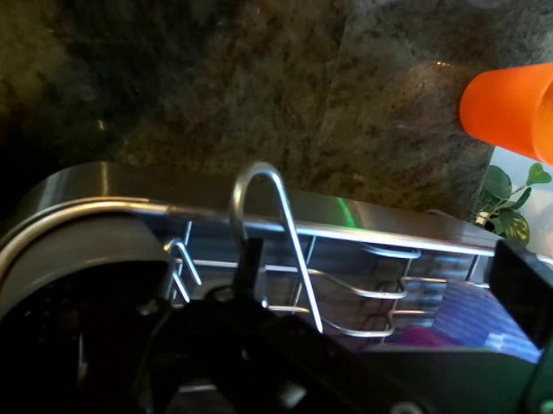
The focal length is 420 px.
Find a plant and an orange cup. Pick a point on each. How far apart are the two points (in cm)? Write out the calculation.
Plant: at (505, 223), depth ≈ 56.3 cm
Orange cup: at (531, 105), depth ≈ 29.2 cm
Difference across the image ≈ 14.7 cm
Depth difference = 56.3 - 29.2 = 27.1 cm
Distance = sqrt(difference across the image^2 + depth difference^2) = sqrt(14.7^2 + 27.1^2) = 30.8 cm
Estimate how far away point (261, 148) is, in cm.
30.5
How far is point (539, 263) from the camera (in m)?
0.134
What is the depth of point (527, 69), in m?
0.317
